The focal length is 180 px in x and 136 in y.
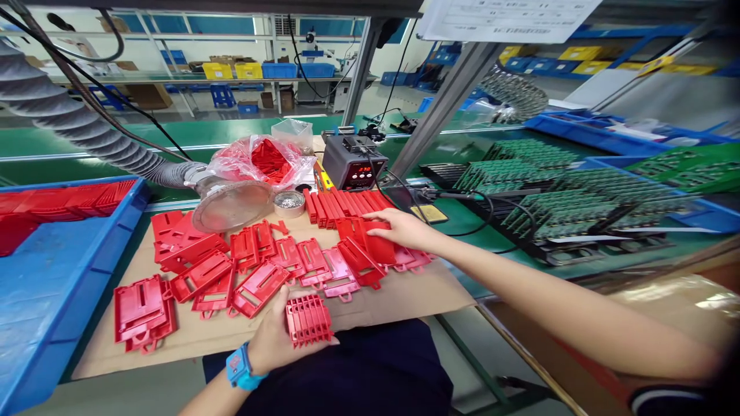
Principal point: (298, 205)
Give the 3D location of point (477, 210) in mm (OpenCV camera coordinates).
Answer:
(495, 20, 496)

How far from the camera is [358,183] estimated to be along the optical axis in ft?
1.614

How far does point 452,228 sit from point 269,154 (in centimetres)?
56.8

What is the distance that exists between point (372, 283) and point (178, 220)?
463 millimetres

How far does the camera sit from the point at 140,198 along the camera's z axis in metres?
0.491

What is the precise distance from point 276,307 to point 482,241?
0.529 metres

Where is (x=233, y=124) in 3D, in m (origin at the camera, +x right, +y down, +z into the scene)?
(-1.523, -2.452, 4.155)

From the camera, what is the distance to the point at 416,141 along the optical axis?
44.0 centimetres

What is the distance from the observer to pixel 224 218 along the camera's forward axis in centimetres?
41.3

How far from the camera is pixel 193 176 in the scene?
0.386 metres

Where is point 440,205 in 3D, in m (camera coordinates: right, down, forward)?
(0.417, 0.002, 0.528)

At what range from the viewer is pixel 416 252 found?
35.7cm

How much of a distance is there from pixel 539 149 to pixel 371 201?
60.1 cm

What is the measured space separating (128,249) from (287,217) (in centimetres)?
37.1

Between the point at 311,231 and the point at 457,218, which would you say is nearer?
the point at 311,231

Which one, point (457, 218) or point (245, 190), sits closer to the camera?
point (245, 190)

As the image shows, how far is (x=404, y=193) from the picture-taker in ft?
1.710

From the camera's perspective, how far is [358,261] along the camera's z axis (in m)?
0.361

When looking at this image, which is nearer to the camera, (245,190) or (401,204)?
(245,190)

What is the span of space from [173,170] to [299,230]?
0.344m

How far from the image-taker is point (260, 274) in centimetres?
35.0
